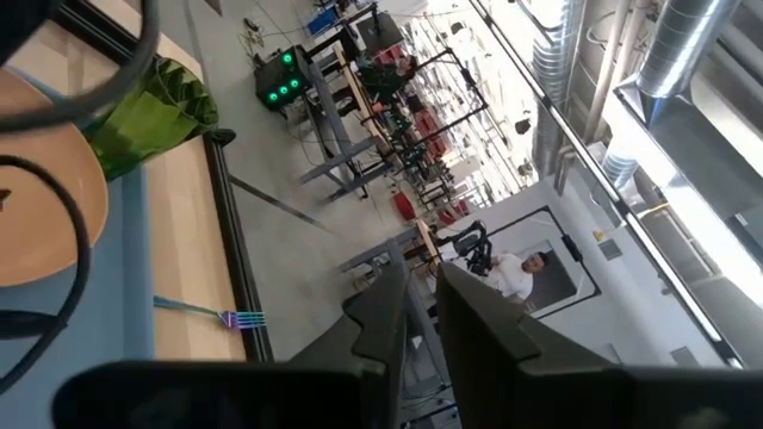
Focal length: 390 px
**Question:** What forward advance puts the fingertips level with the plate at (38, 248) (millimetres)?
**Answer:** About 217 mm along the axis.

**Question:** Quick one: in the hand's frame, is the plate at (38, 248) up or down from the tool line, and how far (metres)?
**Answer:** You'd move 0.095 m down.

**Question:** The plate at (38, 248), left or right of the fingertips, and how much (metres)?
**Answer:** Just about 0.322 m to the left.

